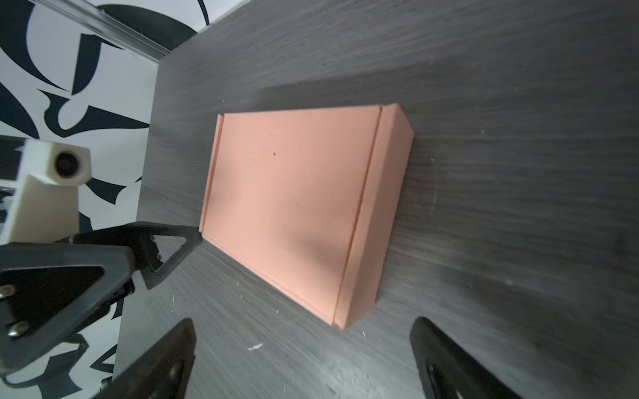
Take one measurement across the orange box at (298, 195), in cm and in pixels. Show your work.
Real span ≈ 10.4 cm
Endpoints: (277, 288), (320, 108)
Span in the image = √((320 - 277)² + (288 - 108)²) = 185 px
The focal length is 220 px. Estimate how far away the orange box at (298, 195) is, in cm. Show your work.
Depth = focal length × real span / span in the image = 220 × 10.4 / 185 = 12.4 cm
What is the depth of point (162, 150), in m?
0.404
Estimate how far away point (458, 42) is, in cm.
12.3
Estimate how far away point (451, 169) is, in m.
0.119
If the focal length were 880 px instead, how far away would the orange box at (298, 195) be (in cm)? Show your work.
Depth = focal length × real span / span in the image = 880 × 10.4 / 185 = 49.5 cm
